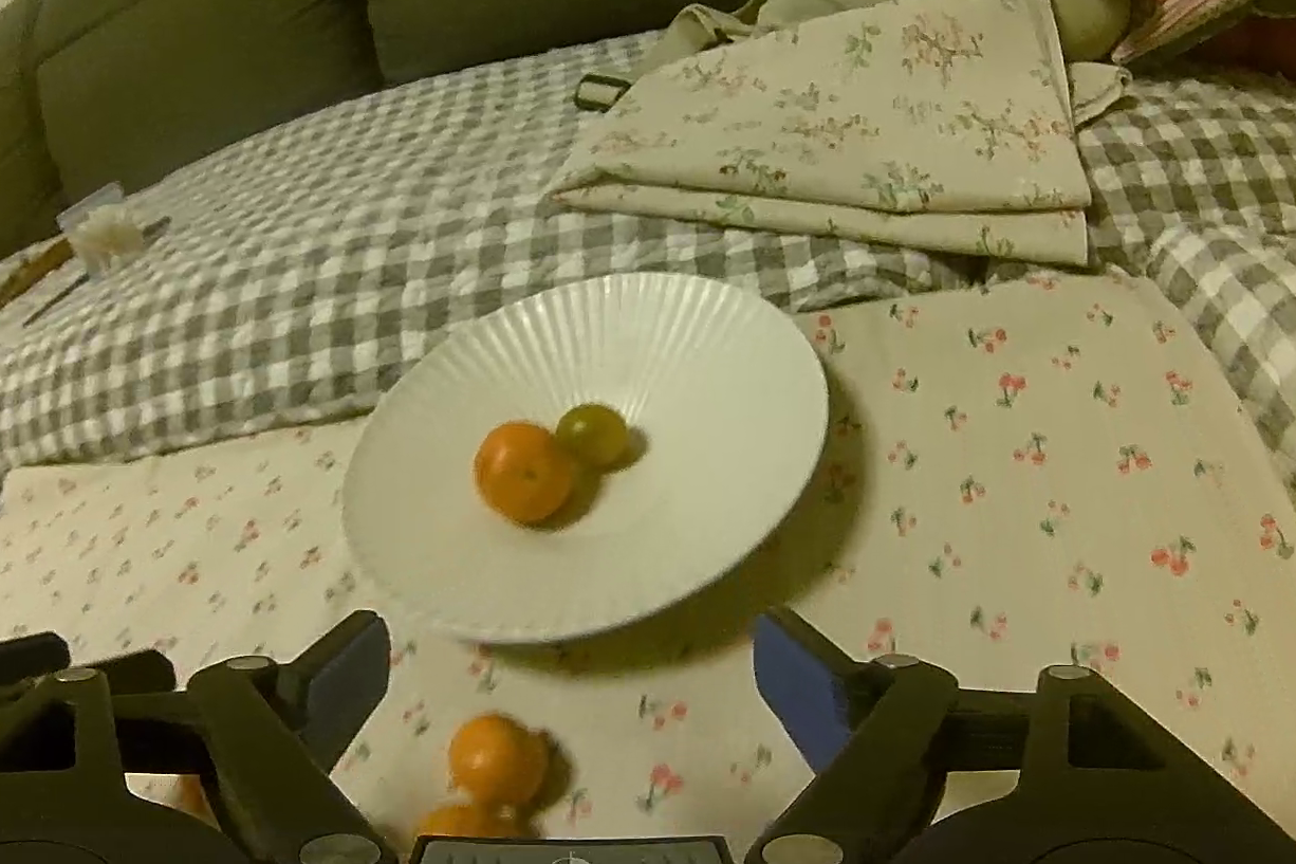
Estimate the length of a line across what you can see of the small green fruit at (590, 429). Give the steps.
Physical size: about 3.2 cm
Opposite edges: (568, 411), (624, 458)
Size in the image = sqrt((624 - 568)^2 + (458 - 411)^2) = 73 px
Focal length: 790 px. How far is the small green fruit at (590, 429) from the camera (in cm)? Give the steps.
Depth = focal length * physical size / size in the image = 790 * 3.2 / 73 = 34.6 cm
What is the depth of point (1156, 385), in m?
0.258
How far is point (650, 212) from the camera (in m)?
0.415
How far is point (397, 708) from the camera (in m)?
0.298
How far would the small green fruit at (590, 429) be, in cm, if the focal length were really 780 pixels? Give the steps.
Depth = focal length * physical size / size in the image = 780 * 3.2 / 73 = 34.2 cm
